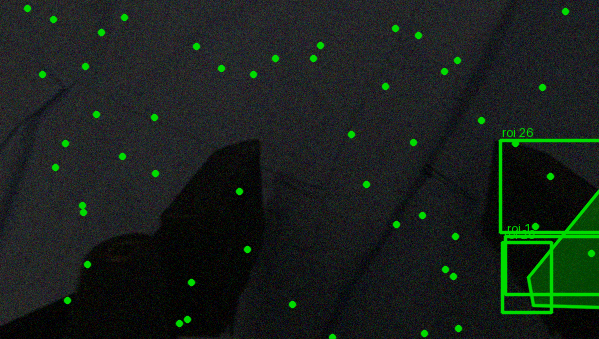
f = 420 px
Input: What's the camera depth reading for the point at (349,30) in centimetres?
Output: 12.2 centimetres
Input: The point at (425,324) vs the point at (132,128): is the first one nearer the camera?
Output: yep
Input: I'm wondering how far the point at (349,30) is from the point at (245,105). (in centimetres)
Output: 3.9 centimetres
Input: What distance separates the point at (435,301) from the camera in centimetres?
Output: 8.9 centimetres
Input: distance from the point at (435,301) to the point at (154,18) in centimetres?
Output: 13.3 centimetres
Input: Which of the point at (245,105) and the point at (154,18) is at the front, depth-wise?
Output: the point at (245,105)
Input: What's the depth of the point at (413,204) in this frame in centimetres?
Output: 9.8 centimetres
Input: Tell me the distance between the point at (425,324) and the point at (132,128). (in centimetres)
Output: 8.9 centimetres
